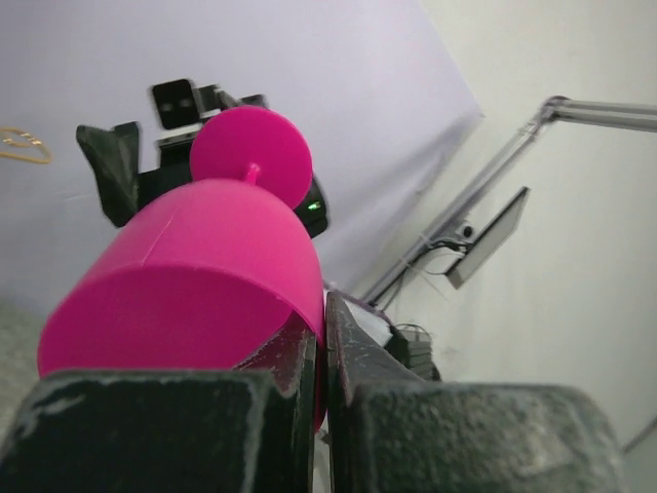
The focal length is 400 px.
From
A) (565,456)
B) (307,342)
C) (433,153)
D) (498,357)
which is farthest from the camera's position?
(498,357)

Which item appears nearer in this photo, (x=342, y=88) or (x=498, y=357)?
(x=342, y=88)

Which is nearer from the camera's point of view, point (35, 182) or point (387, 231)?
point (35, 182)

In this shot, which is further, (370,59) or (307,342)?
(370,59)

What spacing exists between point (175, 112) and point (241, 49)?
35.9 cm

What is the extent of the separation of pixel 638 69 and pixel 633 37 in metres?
0.088

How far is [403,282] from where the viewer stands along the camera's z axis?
2.986 ft

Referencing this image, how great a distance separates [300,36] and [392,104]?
233 mm

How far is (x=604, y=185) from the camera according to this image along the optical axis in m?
1.158

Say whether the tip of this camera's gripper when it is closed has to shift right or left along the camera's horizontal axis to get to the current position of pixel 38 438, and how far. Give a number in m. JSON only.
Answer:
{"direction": "left", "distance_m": 0.024}

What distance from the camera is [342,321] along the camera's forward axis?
0.414ft

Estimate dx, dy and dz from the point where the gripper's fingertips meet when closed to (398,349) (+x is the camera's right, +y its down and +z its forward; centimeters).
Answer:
(9.8, 12.1, 40.9)

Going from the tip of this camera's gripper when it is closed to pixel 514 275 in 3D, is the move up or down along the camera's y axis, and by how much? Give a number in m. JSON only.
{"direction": "down", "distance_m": 0.060}

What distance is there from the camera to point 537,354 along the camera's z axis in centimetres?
138.3

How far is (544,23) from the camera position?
902mm

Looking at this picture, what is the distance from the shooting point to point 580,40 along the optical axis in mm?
956

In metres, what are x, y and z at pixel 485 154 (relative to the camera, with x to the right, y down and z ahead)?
(0.399, -0.240, 1.013)

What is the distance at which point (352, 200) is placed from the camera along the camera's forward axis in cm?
87.2

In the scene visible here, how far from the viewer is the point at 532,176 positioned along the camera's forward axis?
3.418 ft

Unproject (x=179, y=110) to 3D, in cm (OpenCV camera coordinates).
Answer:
(-13.9, -13.0, 37.5)

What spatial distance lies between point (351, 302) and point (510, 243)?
76.4cm

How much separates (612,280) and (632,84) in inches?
25.30

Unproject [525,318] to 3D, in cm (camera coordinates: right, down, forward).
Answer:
(63.5, 22.3, 128.3)

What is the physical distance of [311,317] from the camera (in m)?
0.121

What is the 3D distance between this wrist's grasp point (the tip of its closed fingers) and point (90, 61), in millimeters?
631

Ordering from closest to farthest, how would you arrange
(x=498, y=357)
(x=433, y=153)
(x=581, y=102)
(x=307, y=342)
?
(x=307, y=342), (x=581, y=102), (x=433, y=153), (x=498, y=357)

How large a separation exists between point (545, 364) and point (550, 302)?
27.4 cm
